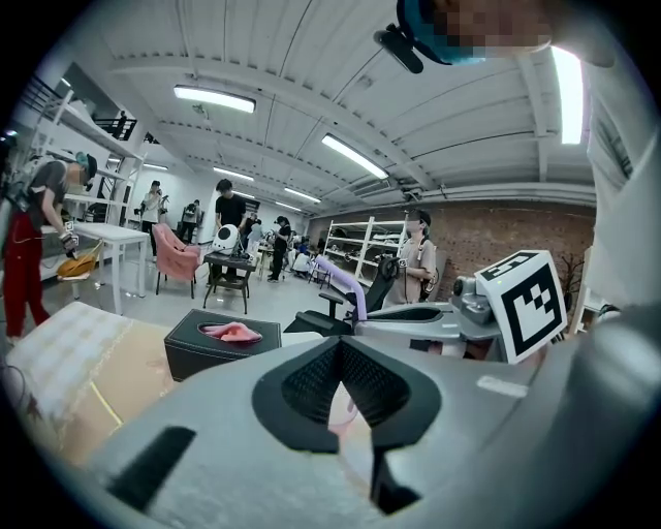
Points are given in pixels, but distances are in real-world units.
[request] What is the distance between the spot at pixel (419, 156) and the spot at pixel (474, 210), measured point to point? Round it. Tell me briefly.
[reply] Roughly 1.3 m.
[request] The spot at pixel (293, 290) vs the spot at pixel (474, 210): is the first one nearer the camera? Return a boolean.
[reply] False
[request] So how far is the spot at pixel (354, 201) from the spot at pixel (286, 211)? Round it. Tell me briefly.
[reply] Looks like 2.5 m.
